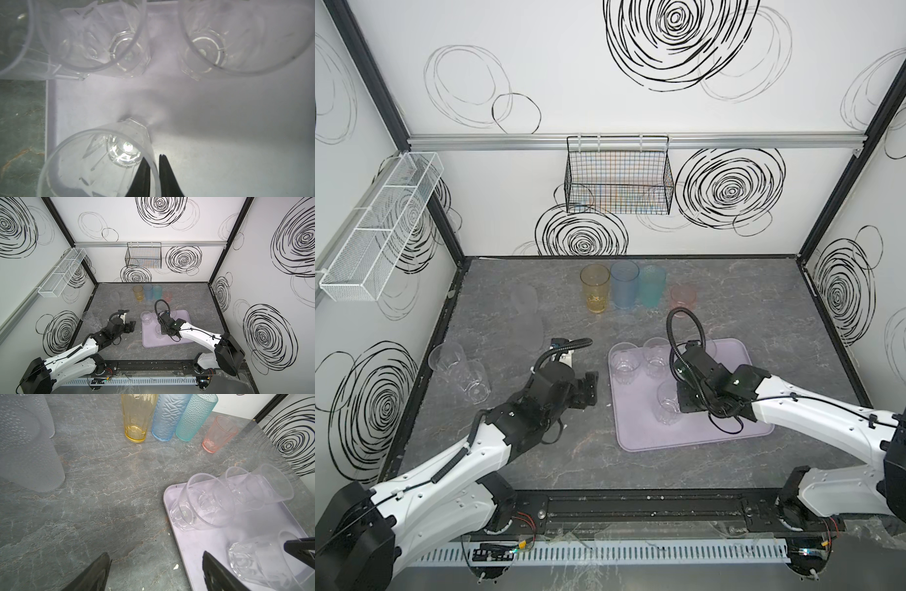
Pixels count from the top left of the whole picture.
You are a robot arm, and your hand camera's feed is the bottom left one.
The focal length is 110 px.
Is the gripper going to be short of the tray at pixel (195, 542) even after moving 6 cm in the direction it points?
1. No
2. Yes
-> 2.
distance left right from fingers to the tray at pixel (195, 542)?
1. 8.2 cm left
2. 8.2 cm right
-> 2.
